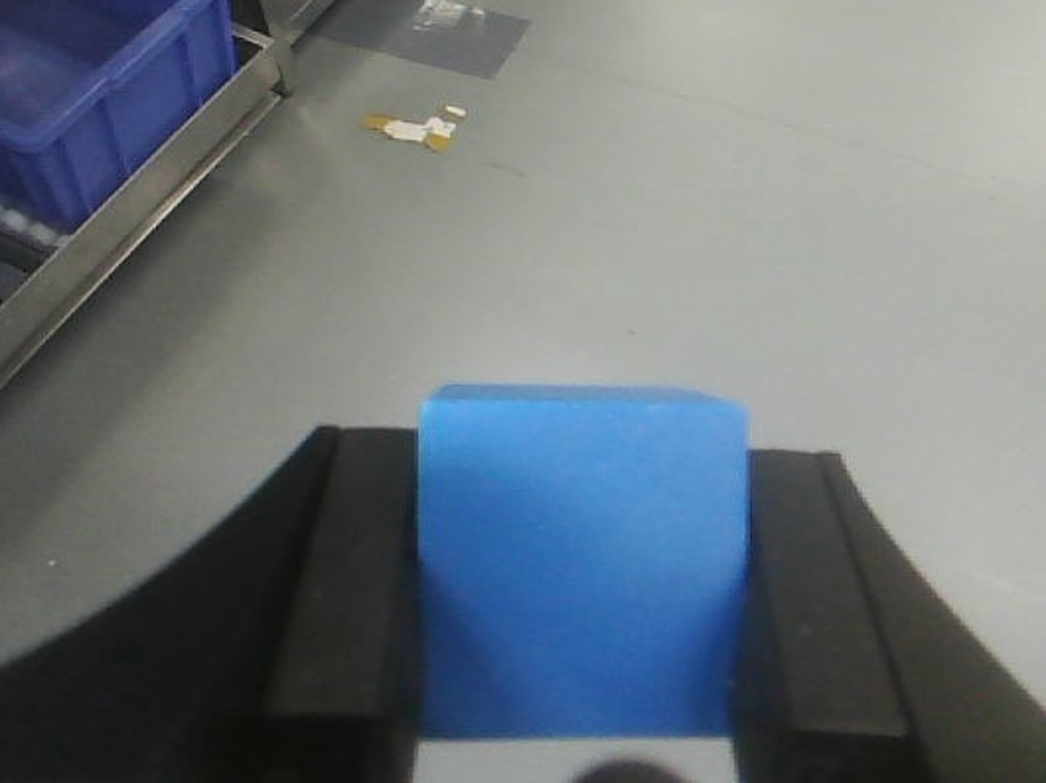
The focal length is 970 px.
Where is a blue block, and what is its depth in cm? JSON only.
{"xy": [581, 511], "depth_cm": 11.9}
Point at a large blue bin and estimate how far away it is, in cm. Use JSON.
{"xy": [85, 20], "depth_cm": 137.3}
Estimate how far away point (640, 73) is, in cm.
163.6
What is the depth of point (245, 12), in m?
1.479
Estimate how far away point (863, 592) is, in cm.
10.0
